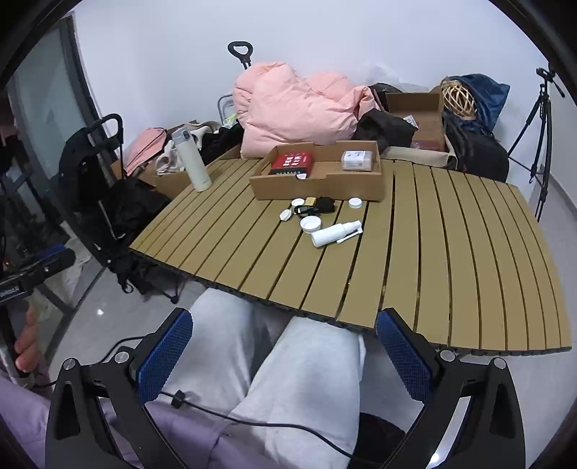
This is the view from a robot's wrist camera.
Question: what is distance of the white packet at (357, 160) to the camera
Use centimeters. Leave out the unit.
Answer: 53.5

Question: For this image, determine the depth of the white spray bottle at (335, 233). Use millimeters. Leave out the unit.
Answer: 390

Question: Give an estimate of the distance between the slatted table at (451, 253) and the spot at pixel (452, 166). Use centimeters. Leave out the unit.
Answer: 39.2

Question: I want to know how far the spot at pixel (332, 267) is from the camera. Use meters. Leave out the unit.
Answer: 0.366

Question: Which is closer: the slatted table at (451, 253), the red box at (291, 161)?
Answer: slatted table

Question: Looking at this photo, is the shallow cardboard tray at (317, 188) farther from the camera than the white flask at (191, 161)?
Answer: no

